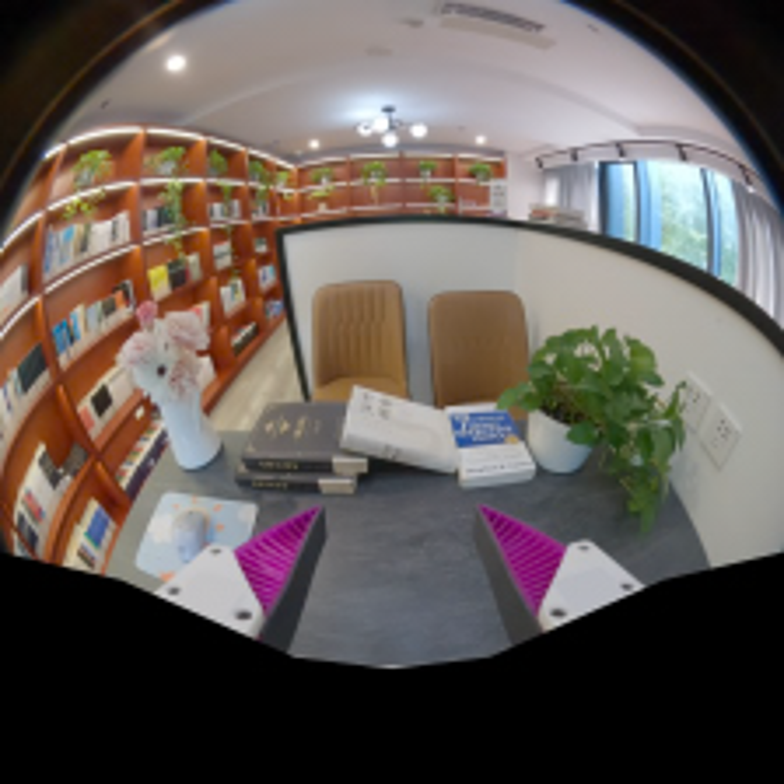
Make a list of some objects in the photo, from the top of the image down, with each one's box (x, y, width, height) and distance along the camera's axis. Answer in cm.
green potted plant: [206, 150, 22, 28]; 168.6 cm
green potted plant: [469, 161, 25, 25]; 346.5 cm
green potted plant: [360, 161, 28, 42]; 363.8 cm
green potted plant: [427, 186, 28, 28]; 380.2 cm
brown leather chair: [312, 280, 98, 122]; 134.6 cm
brown leather chair: [427, 290, 101, 116]; 111.6 cm
green potted plant: [497, 326, 189, 202]; 32.9 cm
white book: [340, 385, 118, 87]; 54.2 cm
white flower vase: [158, 388, 62, 81]; 54.5 cm
black hardcover book: [242, 402, 126, 74]; 55.3 cm
blue and white book: [444, 402, 92, 84]; 54.6 cm
white flower vase: [528, 410, 64, 62]; 48.8 cm
black hardcover book: [234, 462, 123, 32]; 51.0 cm
light blue mouse pad: [136, 494, 123, 87]; 45.0 cm

